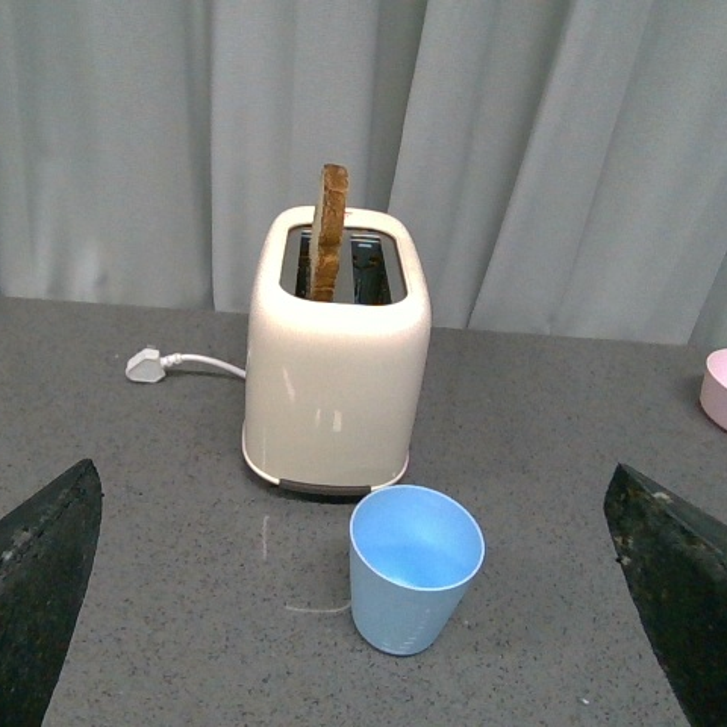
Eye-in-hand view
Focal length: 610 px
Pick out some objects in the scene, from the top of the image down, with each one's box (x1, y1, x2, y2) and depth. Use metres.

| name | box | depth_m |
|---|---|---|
| bread slice | [307, 164, 348, 301] | 0.393 |
| cream toaster | [241, 206, 430, 495] | 0.422 |
| light blue cup | [350, 485, 485, 656] | 0.398 |

